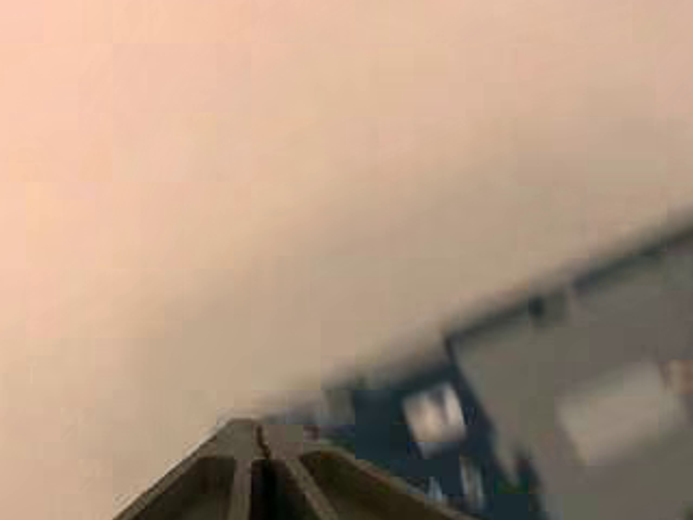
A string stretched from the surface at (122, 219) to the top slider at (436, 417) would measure 206mm.
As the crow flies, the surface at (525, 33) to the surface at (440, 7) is 51mm.
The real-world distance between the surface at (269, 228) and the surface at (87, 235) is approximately 95mm.
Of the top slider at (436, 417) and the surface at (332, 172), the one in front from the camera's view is the top slider at (436, 417).
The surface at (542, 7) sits 581mm from the camera.
